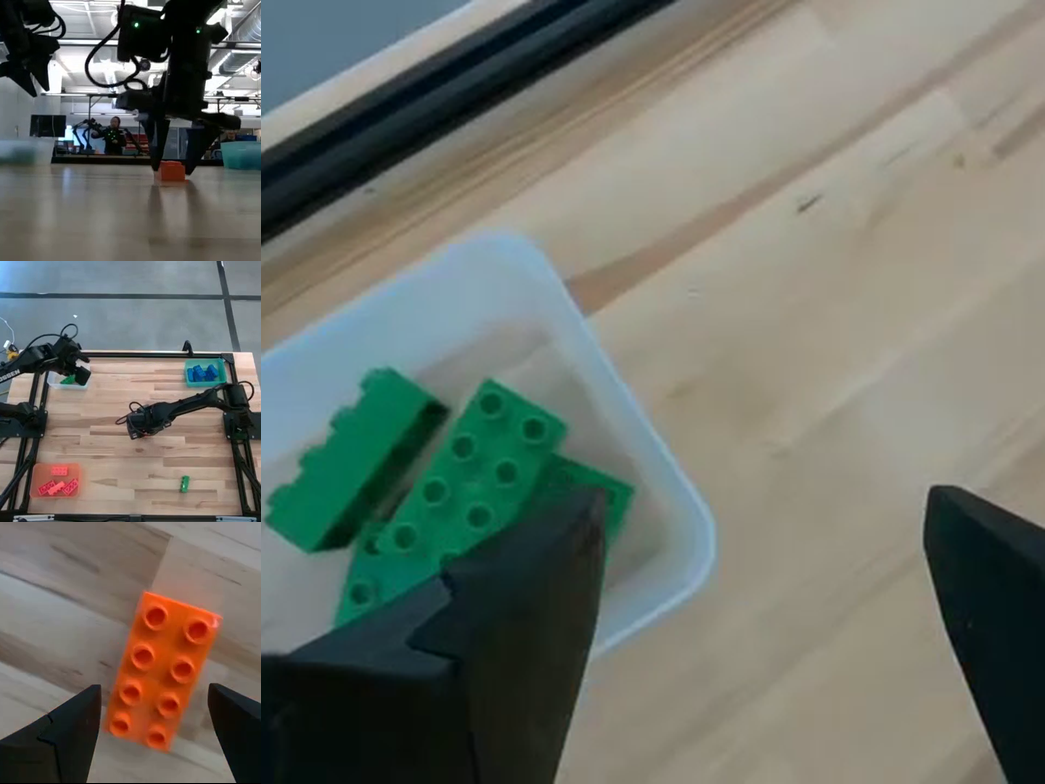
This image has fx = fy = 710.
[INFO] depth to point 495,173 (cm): 29.6
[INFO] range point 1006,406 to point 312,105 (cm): 30.6
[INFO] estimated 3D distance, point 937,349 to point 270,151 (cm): 27.3
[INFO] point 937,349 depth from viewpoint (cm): 29.0
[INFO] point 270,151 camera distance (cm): 27.6
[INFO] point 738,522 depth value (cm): 27.7
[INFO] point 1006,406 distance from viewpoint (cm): 28.7
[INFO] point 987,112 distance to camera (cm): 30.8
